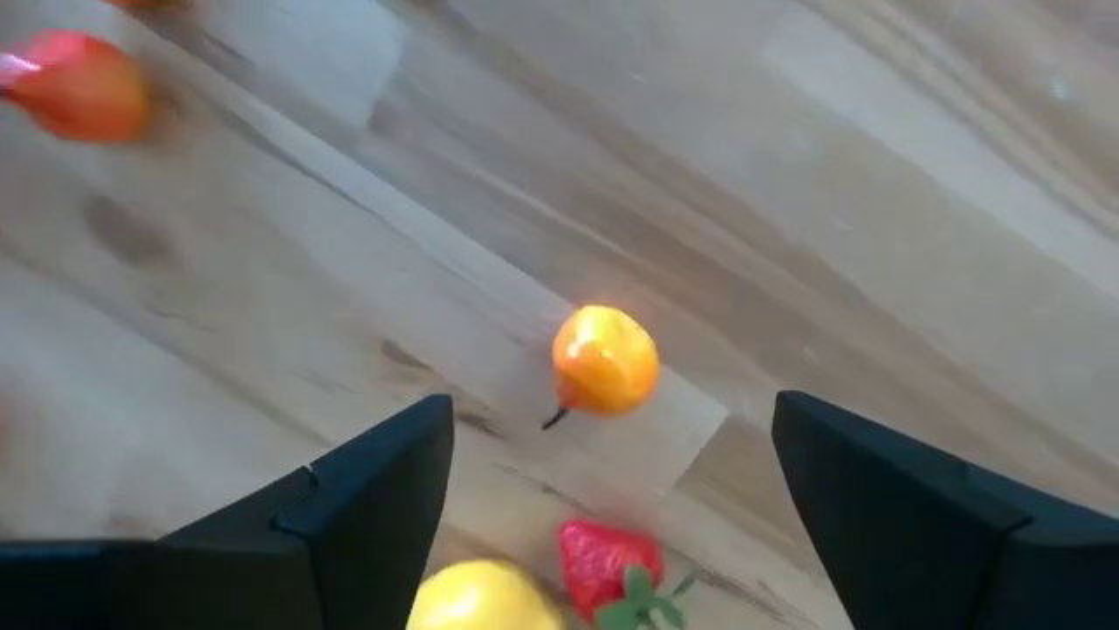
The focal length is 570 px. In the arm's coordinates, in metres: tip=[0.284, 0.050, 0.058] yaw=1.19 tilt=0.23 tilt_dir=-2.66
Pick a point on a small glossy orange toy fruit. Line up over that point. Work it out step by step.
Small glossy orange toy fruit: at (604, 349)
Going straight down, the gripper lands at: (643, 347)
Offset right in the image ≈ -0.011 m
Offset up in the image ≈ 0.000 m
Image right, in the arm's axes = (cos(yaw), sin(yaw)) = (cos(1.19), sin(1.19)) = (0.372, 0.928)
Image up, in the arm's axes = (-sin(yaw), cos(yaw)) = (-0.928, 0.372)
Move = offset right × image right + offset up × image up = -0.011 × (0.372, 0.928) + 0.000 × (-0.928, 0.372) = (-0.004, -0.010) m
New position = tip + move = (0.284, 0.050) + (-0.004, -0.010) = (0.280, 0.040) m
Length of the move = √((-0.004)² + (-0.010)²) = 0.011 m
Lined up before moving (within 0.02 m)? 0.011 < 0.02, so yes
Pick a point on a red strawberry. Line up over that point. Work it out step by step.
Red strawberry: at (612, 557)
Going straight down, the gripper lands at: (643, 347)
Offset right in the image ≈ -0.007 m
Offset up in the image ≈ -0.065 m
Image right, in the arm's axes = (cos(yaw), sin(yaw)) = (cos(1.19), sin(1.19)) = (0.372, 0.928)
Image up, in the arm's axes = (-sin(yaw), cos(yaw)) = (-0.928, 0.372)
Move = offset right × image right + offset up × image up = -0.007 × (0.372, 0.928) + (-0.065) × (-0.928, 0.372) = (0.058, -0.031) m
New position = tip + move = (0.284, 0.050) + (0.058, -0.031) = (0.342, 0.019) m
Length of the move = √(0.058² + (-0.031)²) = 0.066 m
Lined up before moving (within 0.02 m)? 0.066 ≥ 0.02, so no
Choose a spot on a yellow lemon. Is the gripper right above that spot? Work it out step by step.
Yellow lemon: at (479, 595)
Going straight down, the gripper lands at: (643, 347)
Offset right in the image ≈ -0.046 m
Offset up in the image ≈ -0.078 m
Image right, in the arm's axes = (cos(yaw), sin(yaw)) = (cos(1.19), sin(1.19)) = (0.372, 0.928)
Image up, in the arm's axes = (-sin(yaw), cos(yaw)) = (-0.928, 0.372)
Move = offset right × image right + offset up × image up = -0.046 × (0.372, 0.928) + (-0.078) × (-0.928, 0.372) = (0.055, -0.072) m
New position = tip + move = (0.284, 0.050) + (0.055, -0.072) = (0.339, -0.022) m
Length of the move = √(0.055² + (-0.072)²) = 0.091 m
Lined up (within 0.02 m)? 0.091 ≥ 0.02, so no
